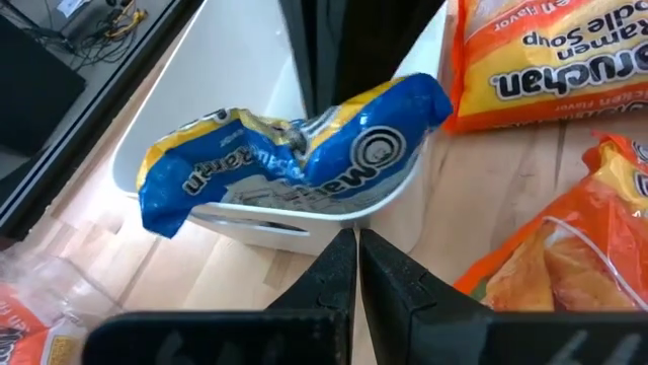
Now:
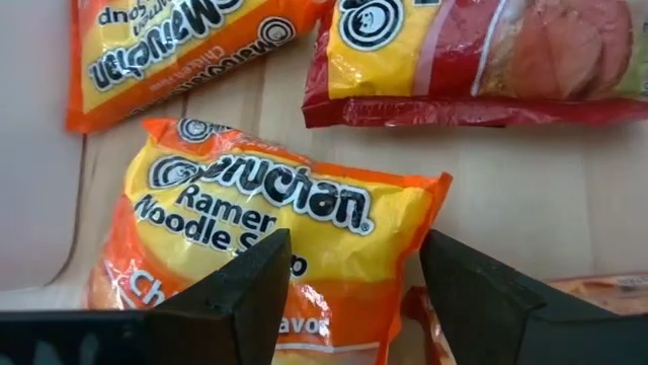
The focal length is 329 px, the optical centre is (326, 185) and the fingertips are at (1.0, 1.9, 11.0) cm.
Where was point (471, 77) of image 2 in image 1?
out of view
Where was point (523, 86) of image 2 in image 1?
out of view
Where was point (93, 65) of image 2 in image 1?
[502, 76]
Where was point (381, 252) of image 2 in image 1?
out of view
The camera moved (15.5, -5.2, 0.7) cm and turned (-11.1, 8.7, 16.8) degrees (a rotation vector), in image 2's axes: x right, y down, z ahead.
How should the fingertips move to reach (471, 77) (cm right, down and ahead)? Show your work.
Match in image 1: out of view, so can't triangulate
Depth ≈ 10.8 cm
Right of the camera = (x − centre x) × depth / focal length = (471 − 326) × 10.8 / 329 = 4.8 cm
Down from the camera = (y − centre y) × depth / focal length = (77 − 185) × 10.8 / 329 = -3.5 cm
Offset = (right, down, depth) − fingertips = (4.8, -3.5, 10.8) − (1.0, 1.9, 11.0) = (3.8, -5.4, -0.2) cm
Between the fingers? no
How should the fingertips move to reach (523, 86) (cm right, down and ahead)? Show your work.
Match in image 1: out of view, so can't triangulate
Depth ≈ 10.6 cm
Right of the camera = (x − centre x) × depth / focal length = (523 − 326) × 10.6 / 329 = 6.3 cm
Down from the camera = (y − centre y) × depth / focal length = (86 − 185) × 10.6 / 329 = -3.2 cm
Offset = (right, down, depth) − fingertips = (6.3, -3.2, 10.6) − (1.0, 1.9, 11.0) = (5.3, -5.1, -0.4) cm
Between the fingers? no
